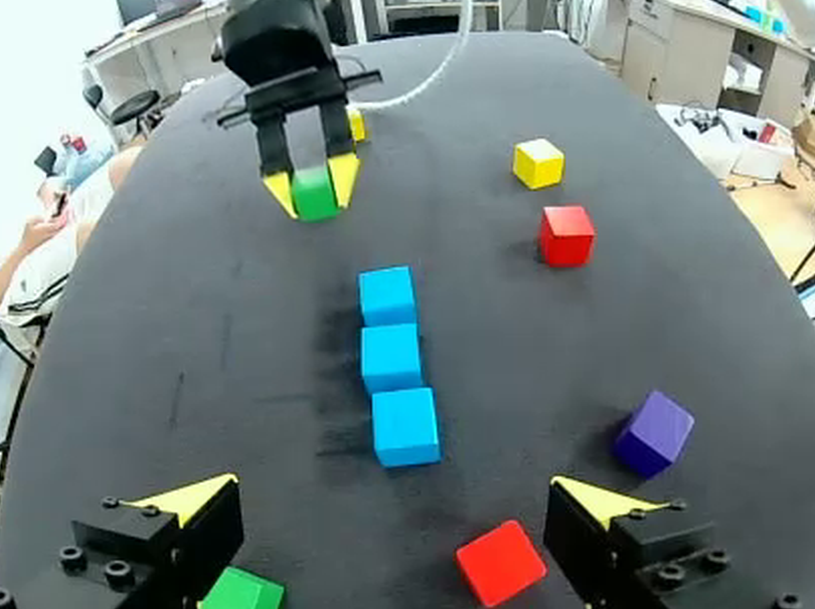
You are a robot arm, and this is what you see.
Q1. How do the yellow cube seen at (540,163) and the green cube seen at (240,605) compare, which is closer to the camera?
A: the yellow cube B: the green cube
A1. B

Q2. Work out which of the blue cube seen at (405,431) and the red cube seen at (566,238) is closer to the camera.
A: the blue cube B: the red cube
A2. A

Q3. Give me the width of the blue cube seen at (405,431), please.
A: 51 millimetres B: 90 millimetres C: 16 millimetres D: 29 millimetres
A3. D

